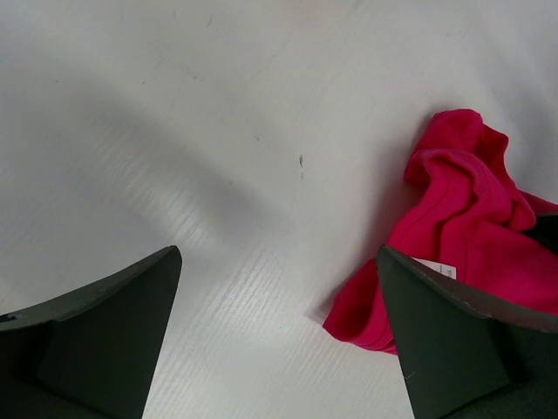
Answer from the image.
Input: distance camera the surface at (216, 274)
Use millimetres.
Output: roughly 210 millimetres
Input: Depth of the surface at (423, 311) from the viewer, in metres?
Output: roughly 0.10 metres
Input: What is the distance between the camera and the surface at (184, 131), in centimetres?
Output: roughly 20 centimetres
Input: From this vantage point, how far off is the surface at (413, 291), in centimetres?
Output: roughly 11 centimetres
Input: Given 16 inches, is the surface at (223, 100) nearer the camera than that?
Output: yes
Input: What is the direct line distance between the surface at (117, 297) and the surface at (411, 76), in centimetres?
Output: roughly 25 centimetres
